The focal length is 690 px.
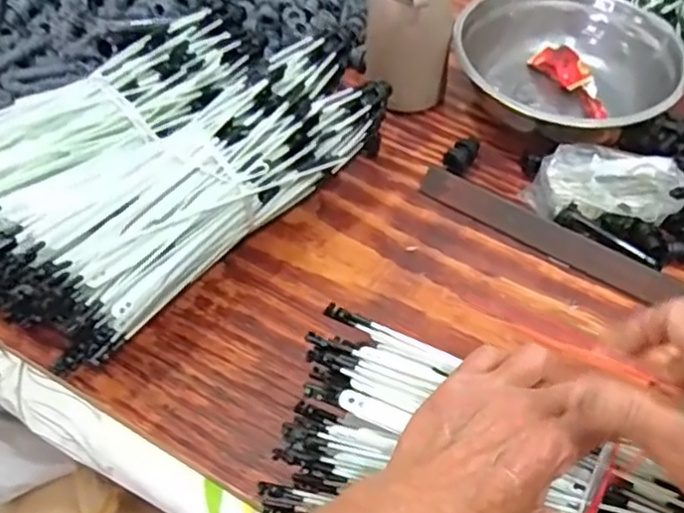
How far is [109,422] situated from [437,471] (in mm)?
300

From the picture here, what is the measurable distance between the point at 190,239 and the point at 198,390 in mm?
112

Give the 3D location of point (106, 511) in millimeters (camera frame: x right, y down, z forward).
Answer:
(-239, 264, 692)

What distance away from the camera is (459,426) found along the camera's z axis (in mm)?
345

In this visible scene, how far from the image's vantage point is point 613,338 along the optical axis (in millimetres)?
351

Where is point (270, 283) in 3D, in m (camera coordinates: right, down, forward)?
(-0.057, 0.028, 0.589)

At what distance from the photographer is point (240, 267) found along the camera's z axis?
0.60 metres

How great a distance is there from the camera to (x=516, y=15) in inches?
28.99

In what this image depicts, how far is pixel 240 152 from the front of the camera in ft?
1.81

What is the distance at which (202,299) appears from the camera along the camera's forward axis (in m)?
0.58

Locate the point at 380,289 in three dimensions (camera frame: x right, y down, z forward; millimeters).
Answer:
(34, 32, 581)

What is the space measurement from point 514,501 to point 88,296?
1.024ft

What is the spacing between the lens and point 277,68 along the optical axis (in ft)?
1.92

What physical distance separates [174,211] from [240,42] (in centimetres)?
23.1

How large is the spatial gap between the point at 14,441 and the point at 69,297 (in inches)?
19.85

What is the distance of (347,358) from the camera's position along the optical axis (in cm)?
39.9

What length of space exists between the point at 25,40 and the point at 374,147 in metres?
0.38

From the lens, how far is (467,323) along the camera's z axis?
0.55m
